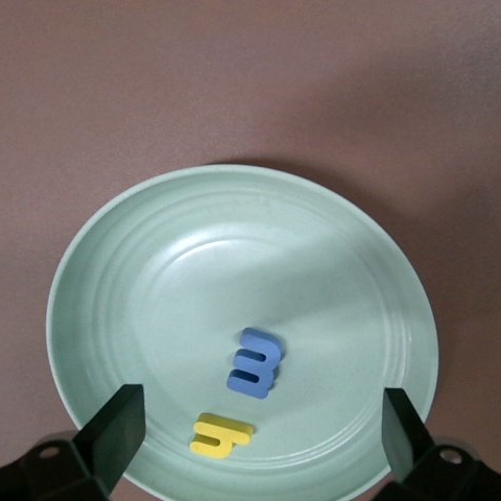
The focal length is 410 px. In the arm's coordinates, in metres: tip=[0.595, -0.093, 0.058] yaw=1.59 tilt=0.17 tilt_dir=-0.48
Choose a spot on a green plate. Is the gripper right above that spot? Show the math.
Green plate: pixel (111, 314)
Going straight down, the gripper lands at: (279, 346)
Offset right in the picture ~ -0.094 m
Offset up in the picture ~ 0.016 m
Picture right, in the arm's axes = (cos(yaw), sin(yaw)) = (cos(1.59), sin(1.59)) = (-0.019, 1.000)
Picture up, in the arm's axes = (-sin(yaw), cos(yaw)) = (-1.000, -0.019)
Move = offset right * picture right + offset up * picture up = -0.094 * (-0.019, 1.000) + 0.016 * (-1.000, -0.019) = (-0.014, -0.094) m
Target = tip + move = (0.595, -0.093) + (-0.014, -0.094) = (0.581, -0.187) m
Distance to move = sqrt((-0.014)**2 + (-0.094)**2) = 0.095 m
Lined up (within 0.02 m)? 0.095 >= 0.02, so no
